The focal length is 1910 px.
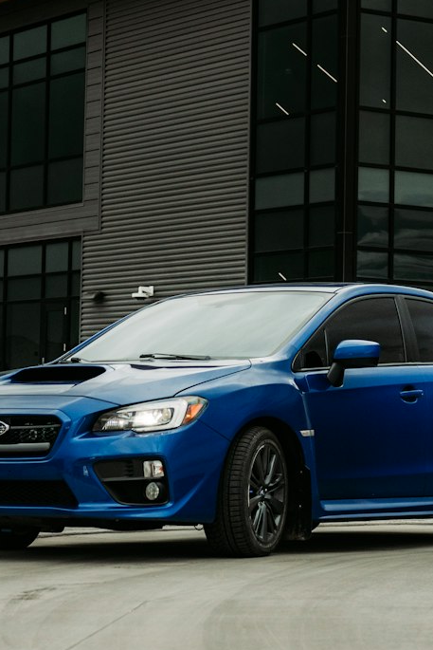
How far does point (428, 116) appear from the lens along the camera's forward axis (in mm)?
30317

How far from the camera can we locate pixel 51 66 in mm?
36531

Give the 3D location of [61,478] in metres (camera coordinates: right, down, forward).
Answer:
(-0.86, 0.85, 10.64)

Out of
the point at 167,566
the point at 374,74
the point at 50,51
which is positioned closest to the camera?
the point at 167,566

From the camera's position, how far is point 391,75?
98.7ft

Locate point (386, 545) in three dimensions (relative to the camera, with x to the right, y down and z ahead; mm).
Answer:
(1131, 1464, 12814)

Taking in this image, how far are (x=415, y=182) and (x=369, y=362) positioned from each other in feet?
61.5

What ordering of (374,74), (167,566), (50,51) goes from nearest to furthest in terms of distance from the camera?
(167,566) → (374,74) → (50,51)

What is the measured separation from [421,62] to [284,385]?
19841 mm

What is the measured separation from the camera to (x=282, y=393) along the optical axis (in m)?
11.3

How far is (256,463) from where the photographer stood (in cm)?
1110

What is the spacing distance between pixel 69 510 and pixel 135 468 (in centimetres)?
44

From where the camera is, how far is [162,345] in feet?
39.8

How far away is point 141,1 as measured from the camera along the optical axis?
3387cm

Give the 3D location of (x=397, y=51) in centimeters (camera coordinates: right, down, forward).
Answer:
(287, -433, 3017)

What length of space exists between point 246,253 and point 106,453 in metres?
20.2

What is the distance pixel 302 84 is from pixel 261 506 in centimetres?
1964

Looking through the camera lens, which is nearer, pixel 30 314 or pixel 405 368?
pixel 405 368

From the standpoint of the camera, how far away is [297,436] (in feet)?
37.4

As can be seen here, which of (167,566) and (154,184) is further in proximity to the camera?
(154,184)

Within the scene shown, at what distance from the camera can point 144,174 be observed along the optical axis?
1309 inches

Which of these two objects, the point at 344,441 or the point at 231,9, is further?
the point at 231,9

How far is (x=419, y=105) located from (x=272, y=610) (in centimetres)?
2242
